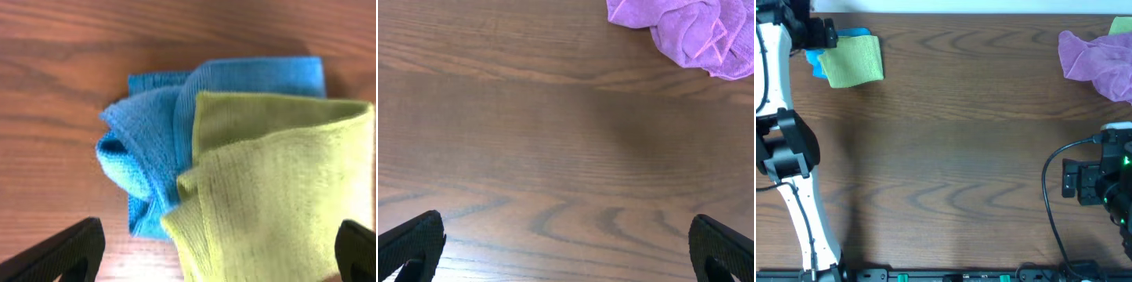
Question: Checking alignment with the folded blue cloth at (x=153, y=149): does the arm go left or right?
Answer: Left

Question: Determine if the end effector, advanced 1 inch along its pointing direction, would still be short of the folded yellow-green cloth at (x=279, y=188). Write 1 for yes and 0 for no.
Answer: 1

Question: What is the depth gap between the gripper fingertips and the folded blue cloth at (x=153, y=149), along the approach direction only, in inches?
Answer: About 3.1 inches

